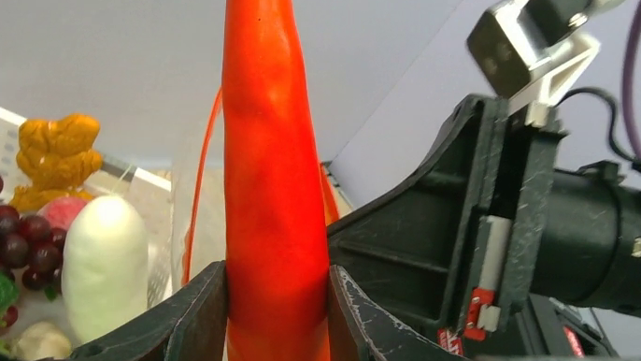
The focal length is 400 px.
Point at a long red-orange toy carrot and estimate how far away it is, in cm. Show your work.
Position in the image: (277, 256)
Endpoints: (225, 206), (322, 203)
Apparent span = √((322 − 225)² + (206 − 203)²) = 97 px
Real span ≈ 3.1 cm
Depth = focal length × real span ÷ apparent span = 400 × 3.1 ÷ 97 = 12.8 cm
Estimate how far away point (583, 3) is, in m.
0.17
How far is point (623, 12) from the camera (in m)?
0.52
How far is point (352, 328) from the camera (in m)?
0.09
